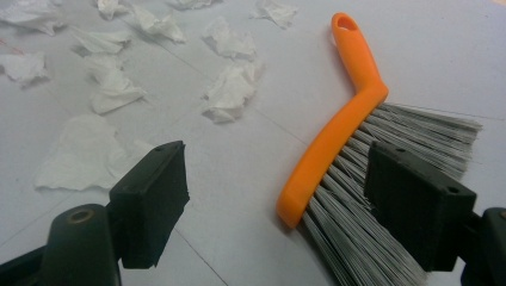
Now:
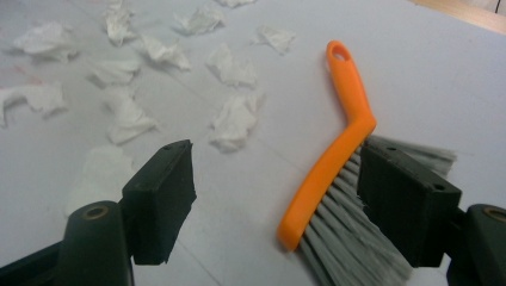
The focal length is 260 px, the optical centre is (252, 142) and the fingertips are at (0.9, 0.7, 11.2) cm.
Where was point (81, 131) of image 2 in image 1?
[62, 101]
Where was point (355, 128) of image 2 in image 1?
[364, 97]
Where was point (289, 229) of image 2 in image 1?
[289, 207]
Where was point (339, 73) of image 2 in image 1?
[346, 44]
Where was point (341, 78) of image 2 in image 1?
[348, 48]
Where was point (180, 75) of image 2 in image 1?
[174, 47]
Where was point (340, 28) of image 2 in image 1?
[346, 4]
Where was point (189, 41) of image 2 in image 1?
[184, 15]
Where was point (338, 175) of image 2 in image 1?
[341, 153]
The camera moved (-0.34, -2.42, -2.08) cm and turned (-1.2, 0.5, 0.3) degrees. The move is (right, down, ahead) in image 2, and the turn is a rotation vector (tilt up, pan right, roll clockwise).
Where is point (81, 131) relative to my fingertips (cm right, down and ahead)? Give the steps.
Match in image 1: (62, 101)
Lens distortion: small
Corrected for the turn = (62, 101) rotated by (1.2, -0.5, -0.3) degrees = (58, 96)
Parallax in y = 96 - 131 = -35 px
Pixels from centre = 96 - 142 = -46 px
Depth = (focal length × move down - pixels from centre × move ahead) / parallax = (260 × (-2.42) - (-46) × (-2.08)) / (-35) = (-629.2 - 95.68) / (-35) = -724.88 / (-35) = 20.7 cm
Right of the camera = (x - centre x) × depth / focal length = (81 - 252) × 20.7 / 260 = -13.6 cm
Down from the camera = (y - centre y) × depth / focal length = (131 - 142) × 20.7 / 260 = -0.9 cm
From the fingertips = (right, down, depth) - fingertips = (-13.6, -0.9, 20.7) - (0.9, 0.7, 11.2) = (-14.5, -1.6, 9.5) cm
Between the fingers? no
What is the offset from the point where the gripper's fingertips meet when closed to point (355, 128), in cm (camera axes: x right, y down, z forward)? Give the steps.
Match in image 1: (364, 97)
Lens distortion: small
Corrected for the turn = (364, 97) rotated by (1.2, -0.5, -0.3) degrees = (361, 91)
Parallax in y = 91 - 128 = -37 px
Pixels from centre = 91 - 142 = -51 px
Depth = (focal length × move down - pixels from centre × move ahead) / parallax = (260 × (-2.42) - (-51) × (-2.08)) / (-37) = (-629.2 - 106.08) / (-37) = -735.28 / (-37) = 19.9 cm
Right of the camera = (x - centre x) × depth / focal length = (355 - 252) × 19.9 / 260 = 7.9 cm
Down from the camera = (y - centre y) × depth / focal length = (128 - 142) × 19.9 / 260 = -1.1 cm
From the fingertips = (right, down, depth) - fingertips = (7.9, -1.1, 19.9) - (0.9, 0.7, 11.2) = (7.0, -1.8, 8.7) cm
Between the fingers? no
